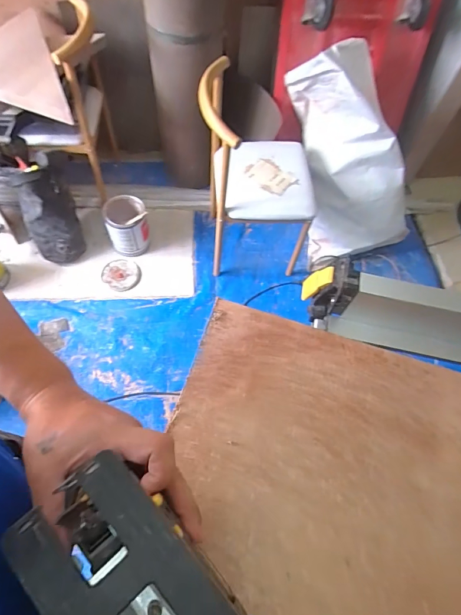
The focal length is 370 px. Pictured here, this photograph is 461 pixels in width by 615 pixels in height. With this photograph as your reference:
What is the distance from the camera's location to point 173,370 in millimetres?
1403

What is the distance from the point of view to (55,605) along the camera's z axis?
0.664 ft

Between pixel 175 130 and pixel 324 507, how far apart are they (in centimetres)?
161.1

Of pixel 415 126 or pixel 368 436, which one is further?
pixel 415 126

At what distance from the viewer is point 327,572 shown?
0.385m

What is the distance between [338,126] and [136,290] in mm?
1010

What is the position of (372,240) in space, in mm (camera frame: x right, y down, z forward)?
(585, -275, 1505)

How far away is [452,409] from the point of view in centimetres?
47.1

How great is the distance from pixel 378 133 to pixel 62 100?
1028 millimetres

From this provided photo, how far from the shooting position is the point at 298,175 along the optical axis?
128.1 centimetres

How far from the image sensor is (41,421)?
30.0 cm

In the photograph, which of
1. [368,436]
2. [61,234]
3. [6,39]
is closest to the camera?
[368,436]

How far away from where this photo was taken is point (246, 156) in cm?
133.7

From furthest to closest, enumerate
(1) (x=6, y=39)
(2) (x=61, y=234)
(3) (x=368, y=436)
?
(2) (x=61, y=234)
(1) (x=6, y=39)
(3) (x=368, y=436)

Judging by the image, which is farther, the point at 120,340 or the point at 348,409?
the point at 120,340

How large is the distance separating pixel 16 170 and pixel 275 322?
4.159 ft

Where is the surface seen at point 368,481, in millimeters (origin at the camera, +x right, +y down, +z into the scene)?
(162, 203, 428)

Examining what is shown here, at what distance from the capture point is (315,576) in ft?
1.258

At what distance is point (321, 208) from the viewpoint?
1507 mm

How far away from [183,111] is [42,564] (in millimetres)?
1583

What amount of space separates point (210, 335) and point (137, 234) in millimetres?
1121

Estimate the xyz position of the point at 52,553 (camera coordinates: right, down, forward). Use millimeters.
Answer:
(-103, 142, 212)

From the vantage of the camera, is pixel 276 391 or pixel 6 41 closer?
pixel 276 391
